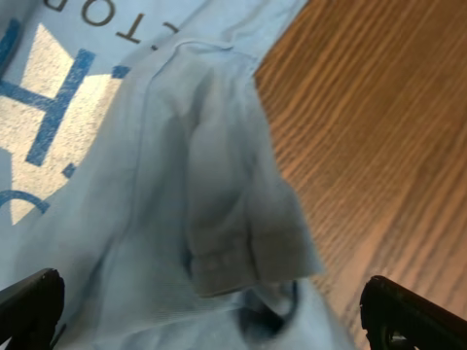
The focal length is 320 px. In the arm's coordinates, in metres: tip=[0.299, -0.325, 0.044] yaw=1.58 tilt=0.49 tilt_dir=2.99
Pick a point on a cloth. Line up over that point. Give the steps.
Cloth: pixel (128, 192)
Spot straight below the gripper: (207, 270)
Gap right in the picture ~ -0.033 m
Gap up in the picture ~ 0.027 m
Picture right, in the arm's axes = (cos(yaw), sin(yaw)) = (cos(1.58), sin(1.58)) = (-0.009, 1.000)
Picture up, in the arm's axes = (-sin(yaw), cos(yaw)) = (-1.000, -0.009)
Move = gap right * picture right + gap up * picture up = -0.033 * (-0.009, 1.000) + 0.027 * (-1.000, -0.009) = (-0.027, -0.033) m
New position = tip + move = (0.299, -0.325) + (-0.027, -0.033) = (0.272, -0.358) m
Length of the move = sqrt((-0.027)**2 + (-0.033)**2) = 0.043 m
Already lined up (within 0.02 m)? 0.043 >= 0.02, so no
